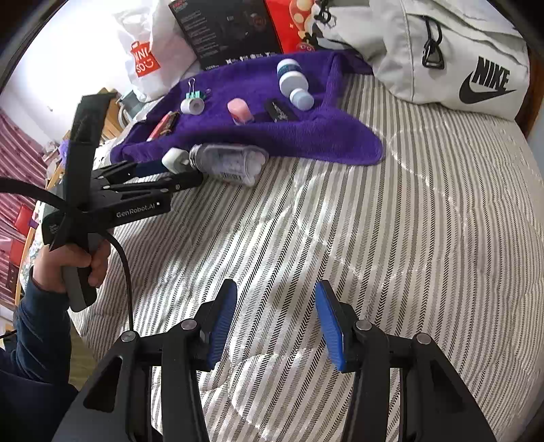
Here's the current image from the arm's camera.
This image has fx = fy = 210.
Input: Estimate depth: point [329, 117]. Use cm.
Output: 15.0 centimeters
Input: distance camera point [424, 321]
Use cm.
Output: 10.8 centimeters
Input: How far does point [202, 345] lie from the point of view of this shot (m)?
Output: 0.068 meters
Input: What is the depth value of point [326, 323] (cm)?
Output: 8.9 centimeters
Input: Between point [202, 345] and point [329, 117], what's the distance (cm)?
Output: 17.6 centimeters
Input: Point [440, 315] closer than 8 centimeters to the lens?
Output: no
